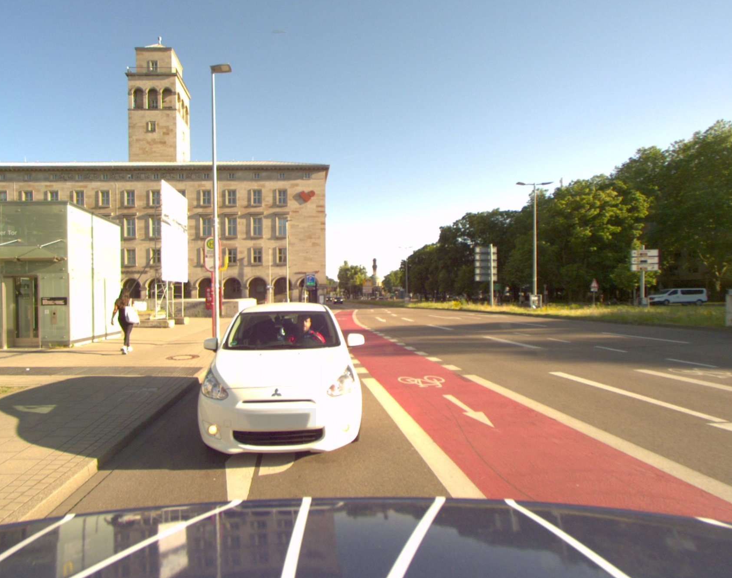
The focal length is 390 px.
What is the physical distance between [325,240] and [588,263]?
3569 centimetres

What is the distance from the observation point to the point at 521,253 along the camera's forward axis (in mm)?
58840

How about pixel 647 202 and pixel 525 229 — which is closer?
pixel 647 202

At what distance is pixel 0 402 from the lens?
5.31m

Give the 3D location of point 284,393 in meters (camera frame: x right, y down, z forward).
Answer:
(-0.81, 0.99, 3.65)

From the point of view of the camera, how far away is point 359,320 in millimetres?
25006

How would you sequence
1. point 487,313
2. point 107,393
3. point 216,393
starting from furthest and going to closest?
point 487,313 → point 107,393 → point 216,393

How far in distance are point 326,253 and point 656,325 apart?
142 feet

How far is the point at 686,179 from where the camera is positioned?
6494cm

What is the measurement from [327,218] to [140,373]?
49894mm

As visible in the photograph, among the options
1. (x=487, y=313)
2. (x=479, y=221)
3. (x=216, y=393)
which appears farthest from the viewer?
(x=479, y=221)

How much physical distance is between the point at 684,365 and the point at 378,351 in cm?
662

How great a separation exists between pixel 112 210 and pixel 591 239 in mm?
67210

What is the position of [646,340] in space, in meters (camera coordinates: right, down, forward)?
(8.34, 1.58, 13.47)

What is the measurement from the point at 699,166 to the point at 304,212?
2307 inches

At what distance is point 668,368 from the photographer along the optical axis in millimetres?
8988

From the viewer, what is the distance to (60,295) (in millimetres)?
10041

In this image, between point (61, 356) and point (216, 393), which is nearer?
point (216, 393)

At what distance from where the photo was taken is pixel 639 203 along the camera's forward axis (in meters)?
58.2

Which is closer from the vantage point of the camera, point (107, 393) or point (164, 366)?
point (107, 393)

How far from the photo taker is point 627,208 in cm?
5735

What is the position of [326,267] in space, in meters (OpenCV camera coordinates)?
(-6.11, -2.96, 55.95)

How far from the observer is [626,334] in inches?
591
